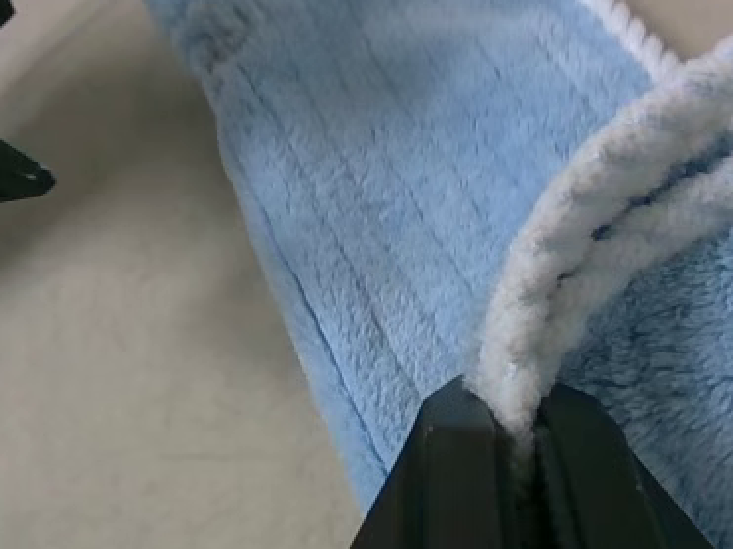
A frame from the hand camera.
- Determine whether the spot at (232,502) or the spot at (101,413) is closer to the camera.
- the spot at (232,502)
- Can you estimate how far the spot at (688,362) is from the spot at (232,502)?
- roughly 11cm
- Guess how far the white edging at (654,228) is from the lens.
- roughly 9cm
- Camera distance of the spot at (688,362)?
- roughly 9cm
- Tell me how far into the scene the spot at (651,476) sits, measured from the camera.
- roughly 7cm
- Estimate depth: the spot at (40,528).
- roughly 19cm
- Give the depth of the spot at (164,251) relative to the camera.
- roughly 21cm
